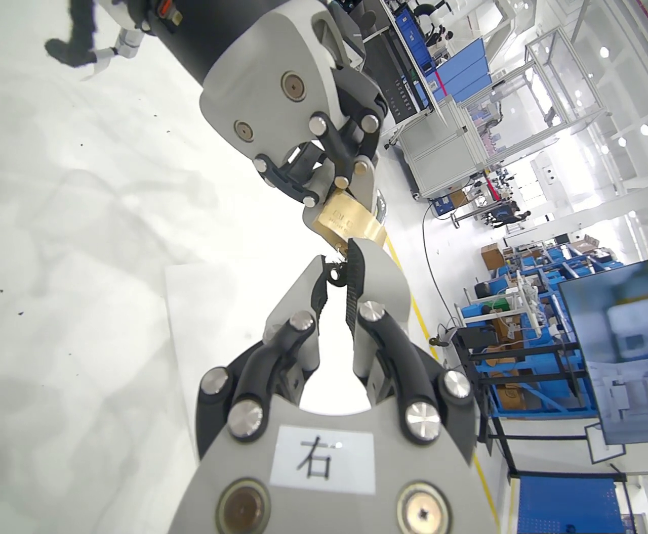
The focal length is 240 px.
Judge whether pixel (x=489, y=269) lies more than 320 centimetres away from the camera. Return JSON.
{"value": true}

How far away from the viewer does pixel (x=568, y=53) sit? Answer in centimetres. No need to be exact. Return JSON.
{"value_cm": 213}

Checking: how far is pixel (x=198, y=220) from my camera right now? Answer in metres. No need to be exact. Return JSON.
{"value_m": 0.28}

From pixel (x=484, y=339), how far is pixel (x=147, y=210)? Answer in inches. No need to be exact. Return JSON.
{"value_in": 99}

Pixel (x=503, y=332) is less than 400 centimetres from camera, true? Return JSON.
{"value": true}

